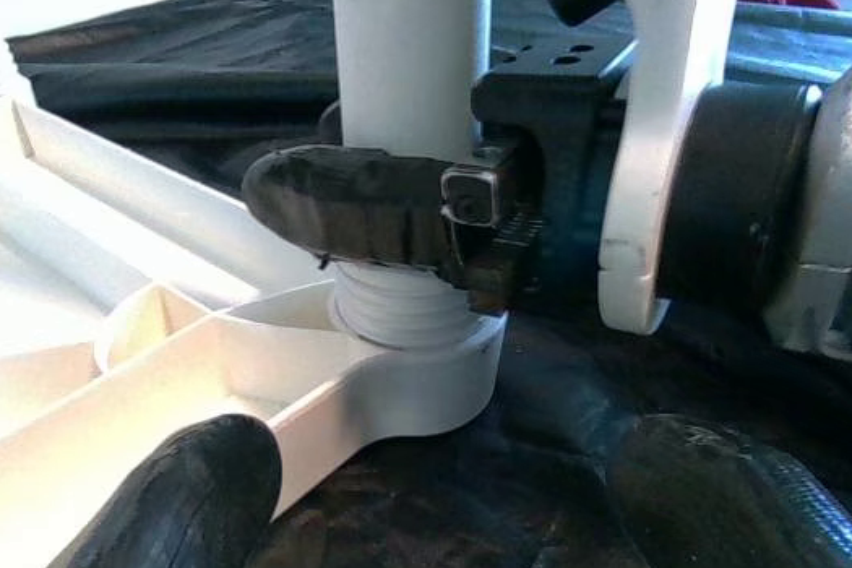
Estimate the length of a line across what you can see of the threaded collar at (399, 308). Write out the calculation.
Actual size ≈ 4.4 cm
Opposite edges: (337, 300), (480, 319)
Apparent size = sqrt((480 - 337)^2 + (319 - 300)^2) = 144 px
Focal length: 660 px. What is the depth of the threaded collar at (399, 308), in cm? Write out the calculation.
Distance from the camera = focal length * actual size / apparent size = 660 * 4.4 / 144 = 20.2 cm
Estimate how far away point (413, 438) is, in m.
0.211
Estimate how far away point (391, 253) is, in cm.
16.7
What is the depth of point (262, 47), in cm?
51.0
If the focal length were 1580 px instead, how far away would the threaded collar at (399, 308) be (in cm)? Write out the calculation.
Distance from the camera = focal length * actual size / apparent size = 1580 * 4.4 / 144 = 48.3 cm
